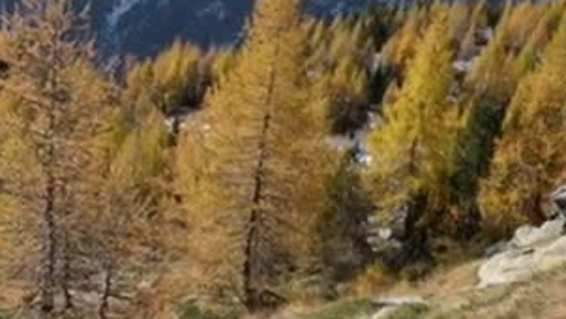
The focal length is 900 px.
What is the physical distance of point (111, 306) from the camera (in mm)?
26486

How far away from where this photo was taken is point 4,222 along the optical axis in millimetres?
23934

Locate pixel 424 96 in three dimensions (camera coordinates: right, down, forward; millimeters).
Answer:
(7701, -3404, 48966)

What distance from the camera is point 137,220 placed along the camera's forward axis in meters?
28.3

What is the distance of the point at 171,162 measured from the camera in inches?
2832

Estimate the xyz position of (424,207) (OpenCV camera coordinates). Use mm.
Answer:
(8415, 2840, 53153)

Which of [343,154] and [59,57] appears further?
[343,154]

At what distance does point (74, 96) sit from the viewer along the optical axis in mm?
22259

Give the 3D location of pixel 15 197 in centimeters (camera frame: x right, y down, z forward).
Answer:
(-671, 97, 2277)

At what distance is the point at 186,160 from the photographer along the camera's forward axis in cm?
4996

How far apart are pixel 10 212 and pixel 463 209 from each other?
3501cm

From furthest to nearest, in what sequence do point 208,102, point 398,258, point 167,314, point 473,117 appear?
point 473,117 → point 398,258 → point 208,102 → point 167,314

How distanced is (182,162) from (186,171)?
18.7 feet

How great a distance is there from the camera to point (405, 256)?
160 ft

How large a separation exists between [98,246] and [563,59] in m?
38.3

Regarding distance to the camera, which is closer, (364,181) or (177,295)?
(177,295)

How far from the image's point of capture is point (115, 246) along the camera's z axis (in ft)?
84.8

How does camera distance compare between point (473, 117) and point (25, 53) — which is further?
point (473, 117)

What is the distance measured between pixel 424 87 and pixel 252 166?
20.3 metres

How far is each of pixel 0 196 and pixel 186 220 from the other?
15.1 m

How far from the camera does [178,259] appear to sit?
126 ft

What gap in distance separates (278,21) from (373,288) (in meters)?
10.4

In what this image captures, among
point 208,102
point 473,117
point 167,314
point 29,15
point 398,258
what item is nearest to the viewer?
point 29,15
